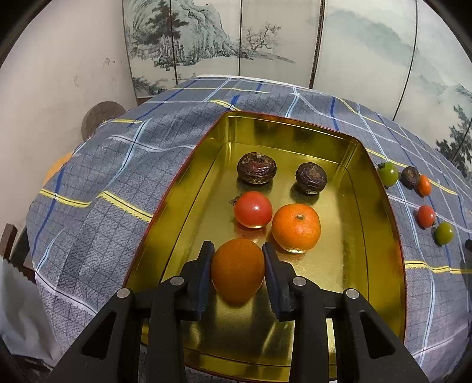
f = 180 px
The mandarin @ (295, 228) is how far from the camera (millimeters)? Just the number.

124

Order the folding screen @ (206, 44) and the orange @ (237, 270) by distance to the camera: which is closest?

orange

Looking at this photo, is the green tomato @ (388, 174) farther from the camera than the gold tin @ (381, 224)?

yep

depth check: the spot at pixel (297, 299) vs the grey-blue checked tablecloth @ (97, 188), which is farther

grey-blue checked tablecloth @ (97, 188)

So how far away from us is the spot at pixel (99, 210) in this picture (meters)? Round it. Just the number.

0.14

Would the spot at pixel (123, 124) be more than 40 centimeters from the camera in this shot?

nope

